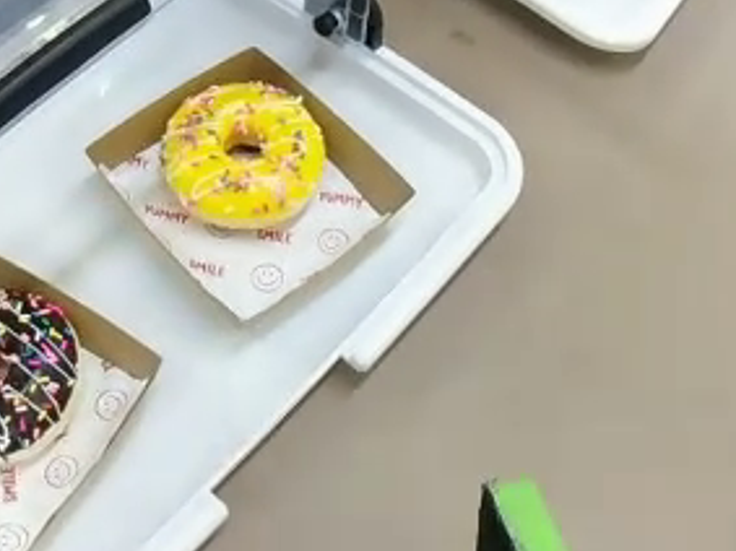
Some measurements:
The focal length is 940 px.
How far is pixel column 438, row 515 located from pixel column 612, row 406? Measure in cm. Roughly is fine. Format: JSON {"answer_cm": 12}
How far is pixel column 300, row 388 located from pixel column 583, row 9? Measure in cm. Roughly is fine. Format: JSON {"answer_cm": 36}
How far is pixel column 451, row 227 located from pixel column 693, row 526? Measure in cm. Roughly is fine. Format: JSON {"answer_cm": 22}
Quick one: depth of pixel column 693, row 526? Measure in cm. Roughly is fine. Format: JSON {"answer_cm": 49}
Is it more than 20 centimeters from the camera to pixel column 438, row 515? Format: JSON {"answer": true}
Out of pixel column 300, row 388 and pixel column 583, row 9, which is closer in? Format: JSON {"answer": "pixel column 300, row 388"}
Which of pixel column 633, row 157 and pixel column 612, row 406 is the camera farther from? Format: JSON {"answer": "pixel column 633, row 157"}
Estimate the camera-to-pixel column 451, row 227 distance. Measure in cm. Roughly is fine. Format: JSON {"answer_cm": 53}
